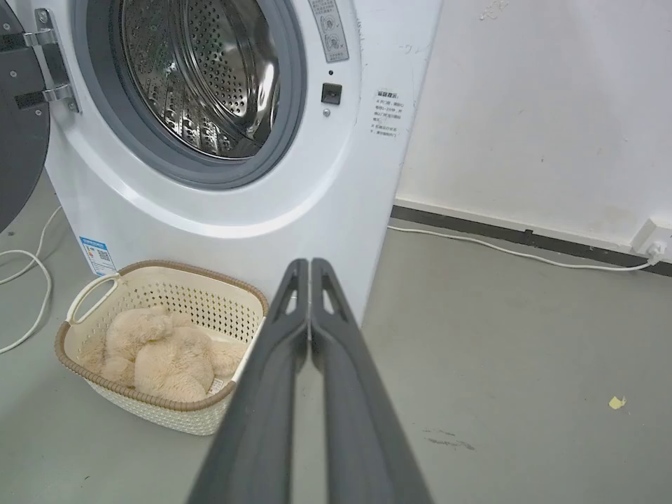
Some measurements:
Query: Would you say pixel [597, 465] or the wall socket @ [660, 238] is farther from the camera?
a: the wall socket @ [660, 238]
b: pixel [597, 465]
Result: a
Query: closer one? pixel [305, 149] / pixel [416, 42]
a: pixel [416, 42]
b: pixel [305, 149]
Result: a
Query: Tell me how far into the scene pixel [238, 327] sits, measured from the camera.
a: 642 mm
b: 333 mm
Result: a
